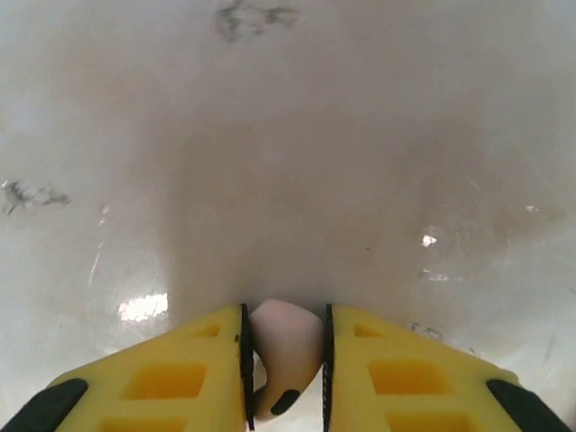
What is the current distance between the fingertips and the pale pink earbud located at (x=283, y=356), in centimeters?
0.7
